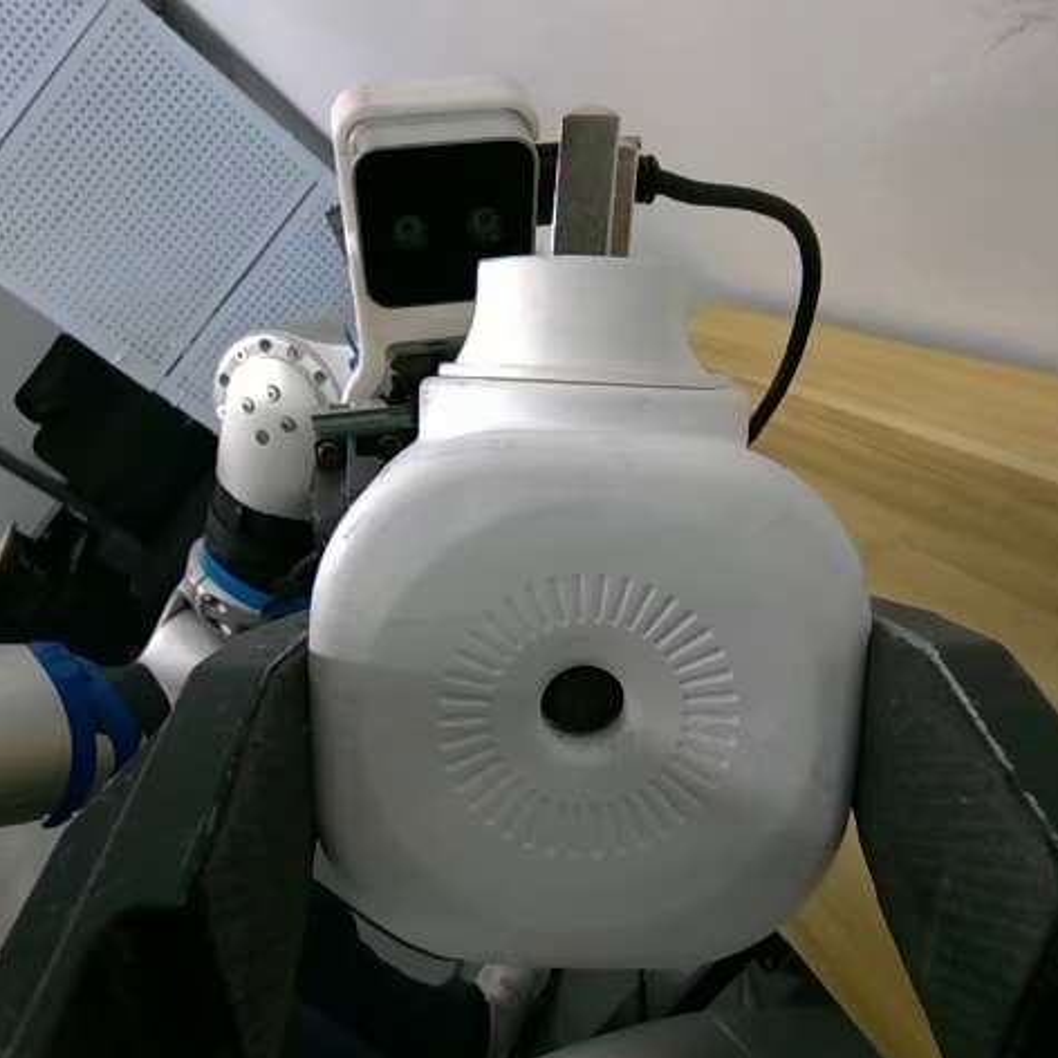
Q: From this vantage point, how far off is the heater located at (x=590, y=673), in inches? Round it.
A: About 4 in
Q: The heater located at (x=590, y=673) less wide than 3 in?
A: Yes
